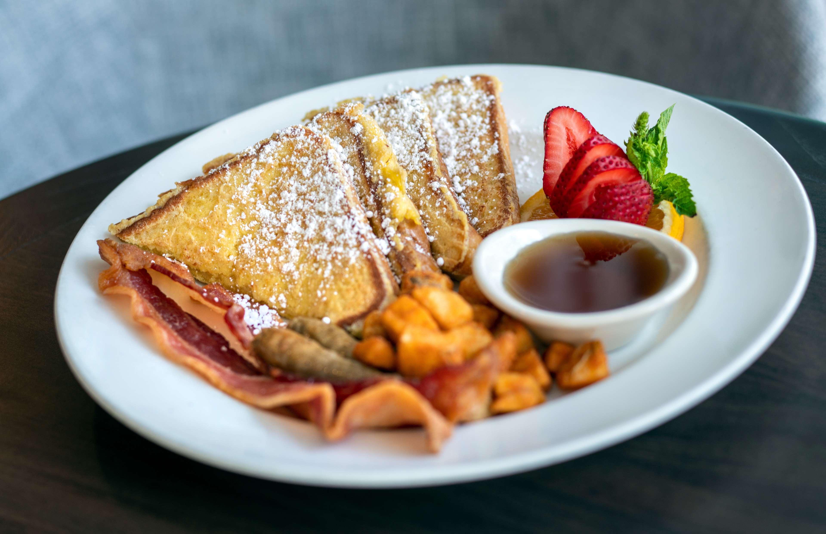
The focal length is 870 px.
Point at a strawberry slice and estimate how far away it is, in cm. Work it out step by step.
Position in the image: (562, 141)
Opposite edges: (545, 193), (573, 108)
Apparent size = √((573 − 545)² + (193 − 108)²) = 89 px
Actual size ≈ 4.1 cm
Distance from the camera = focal length × actual size / apparent size = 870 × 4.1 / 89 = 40.1 cm
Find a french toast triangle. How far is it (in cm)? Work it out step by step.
Position in the image: (275, 231)
Opposite edges: (111, 226), (389, 265)
Apparent size = √((389 − 111)² + (265 − 226)²) = 281 px
Actual size ≈ 12.4 cm
Distance from the camera = focal length × actual size / apparent size = 870 × 12.4 / 281 = 38.4 cm
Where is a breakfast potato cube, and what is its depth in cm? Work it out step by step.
Position in the image: (425, 351)
Opposite edges: (396, 352), (462, 350)
Apparent size = √((462 − 396)² + (352 − 350)²) = 66 px
Actual size ≈ 2.2 cm
Distance from the camera = focal length × actual size / apparent size = 870 × 2.2 / 66 = 29.0 cm
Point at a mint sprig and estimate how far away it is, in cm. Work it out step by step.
Position in the image: (656, 162)
Opposite edges: (638, 117), (682, 214)
Apparent size = √((682 − 638)² + (214 − 117)²) = 107 px
Actual size ≈ 4.7 cm
Distance from the camera = focal length × actual size / apparent size = 870 × 4.7 / 107 = 38.2 cm
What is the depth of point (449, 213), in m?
0.390
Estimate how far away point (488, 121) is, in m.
0.440
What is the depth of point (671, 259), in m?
0.328
